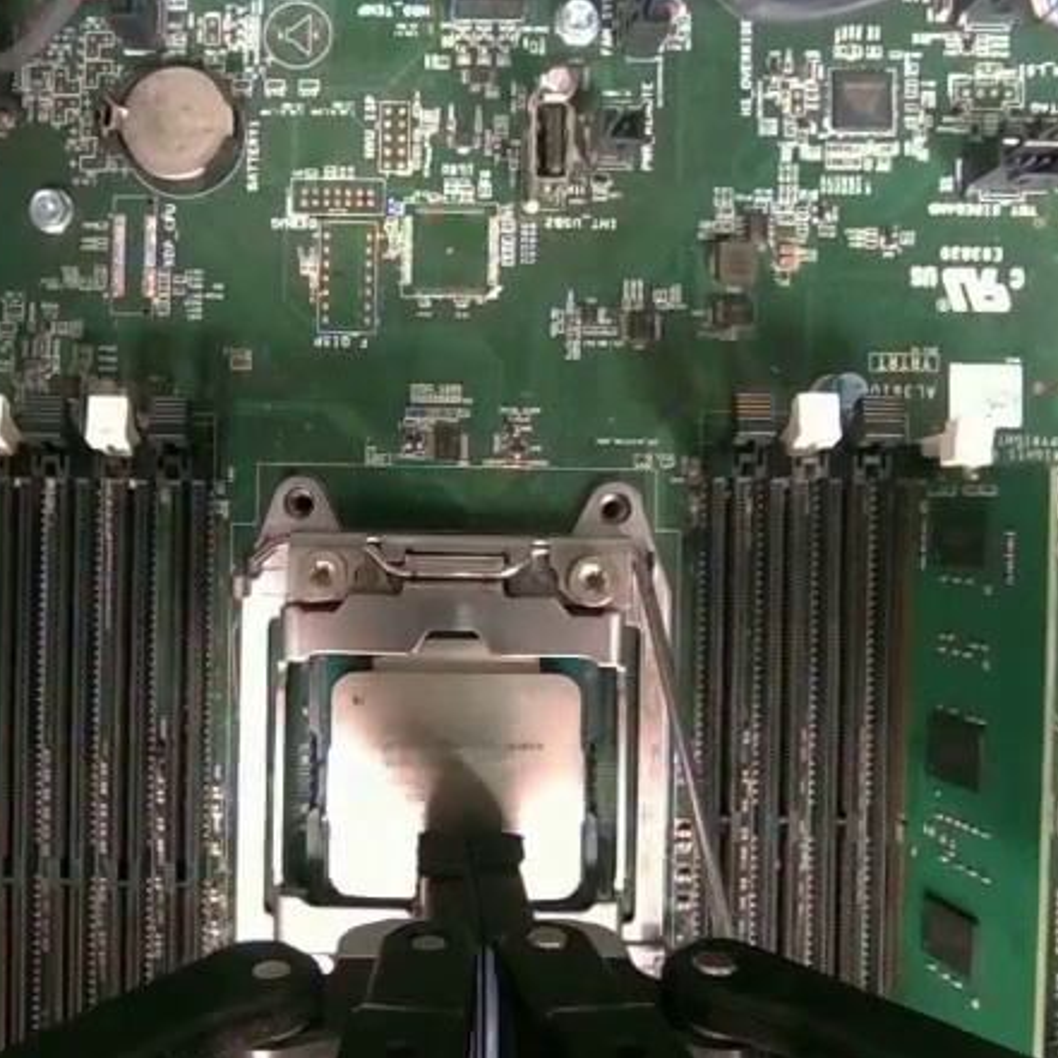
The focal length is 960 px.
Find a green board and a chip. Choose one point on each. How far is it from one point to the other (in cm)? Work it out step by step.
Green board: at (368, 320), depth ≈ 17.1 cm
Chip: at (860, 92), depth ≈ 17.0 cm
Gap in the image plane ≈ 9.8 cm
Depth gap = 17.1 - 17.0 = 0.1 cm
Total distance = √(gap in the image plane² + depth gap²) = √(9.8² + 0.1²) = 9.8 cm
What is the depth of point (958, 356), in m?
0.17
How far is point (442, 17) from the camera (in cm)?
17.1
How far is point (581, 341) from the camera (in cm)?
17.0
